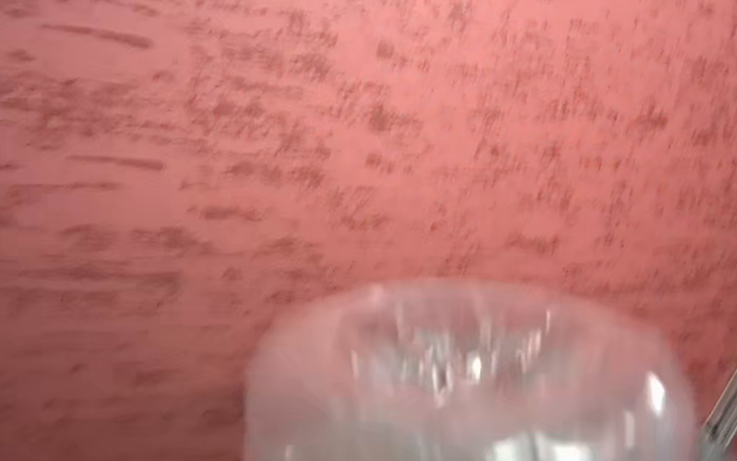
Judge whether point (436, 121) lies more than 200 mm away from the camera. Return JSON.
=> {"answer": true}
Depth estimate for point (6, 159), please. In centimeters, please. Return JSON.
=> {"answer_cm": 43.1}
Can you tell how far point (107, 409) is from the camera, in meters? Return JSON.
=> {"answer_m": 0.551}
